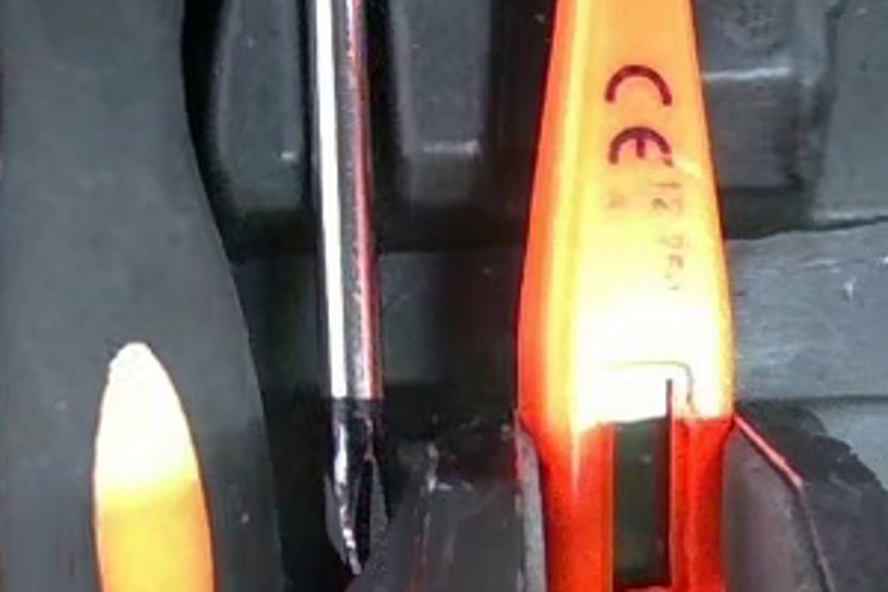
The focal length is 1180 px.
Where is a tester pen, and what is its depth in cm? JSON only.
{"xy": [620, 386], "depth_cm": 9.1}
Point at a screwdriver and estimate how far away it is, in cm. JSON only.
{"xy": [108, 563], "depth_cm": 8.8}
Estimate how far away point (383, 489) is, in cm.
10.2
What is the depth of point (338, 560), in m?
0.103
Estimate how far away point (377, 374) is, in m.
0.101
